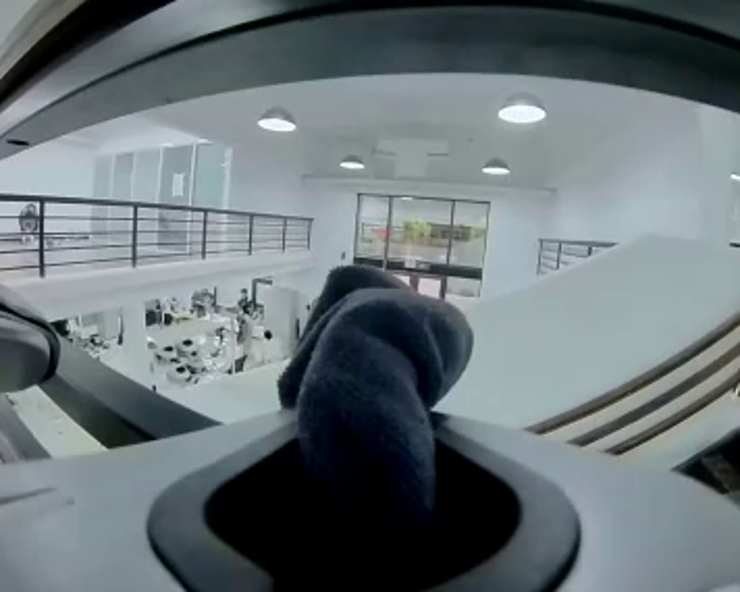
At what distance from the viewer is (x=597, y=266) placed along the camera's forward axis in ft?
4.41

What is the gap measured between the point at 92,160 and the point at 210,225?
16.453ft

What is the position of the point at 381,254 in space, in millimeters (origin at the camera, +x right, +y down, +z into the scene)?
(304, -1097, 8263)

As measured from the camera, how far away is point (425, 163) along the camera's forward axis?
5661 mm

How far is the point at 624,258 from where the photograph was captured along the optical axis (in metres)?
1.29

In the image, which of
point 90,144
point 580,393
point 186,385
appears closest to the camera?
point 580,393

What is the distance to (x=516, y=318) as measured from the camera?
4.927 feet

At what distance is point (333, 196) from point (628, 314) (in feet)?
25.38

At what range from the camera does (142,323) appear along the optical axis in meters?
3.86

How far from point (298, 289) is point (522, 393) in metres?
7.91

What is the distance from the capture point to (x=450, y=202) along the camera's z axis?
7533 millimetres

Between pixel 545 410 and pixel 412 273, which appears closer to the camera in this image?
pixel 545 410

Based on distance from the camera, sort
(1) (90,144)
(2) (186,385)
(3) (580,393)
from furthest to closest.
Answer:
(1) (90,144), (2) (186,385), (3) (580,393)

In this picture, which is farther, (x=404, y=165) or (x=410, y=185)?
(x=410, y=185)

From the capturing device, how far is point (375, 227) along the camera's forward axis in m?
8.18

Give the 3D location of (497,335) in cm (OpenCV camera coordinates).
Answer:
(64.6, 20.8, 154.0)

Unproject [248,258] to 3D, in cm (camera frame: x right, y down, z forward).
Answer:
(-234.2, -69.1, 581.9)

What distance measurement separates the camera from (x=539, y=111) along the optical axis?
2.63 m

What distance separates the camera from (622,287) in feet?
4.31

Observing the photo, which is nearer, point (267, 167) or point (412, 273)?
point (267, 167)

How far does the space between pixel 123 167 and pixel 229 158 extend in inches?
140.40

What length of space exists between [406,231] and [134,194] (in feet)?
22.17

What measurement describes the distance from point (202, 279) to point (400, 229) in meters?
5.01
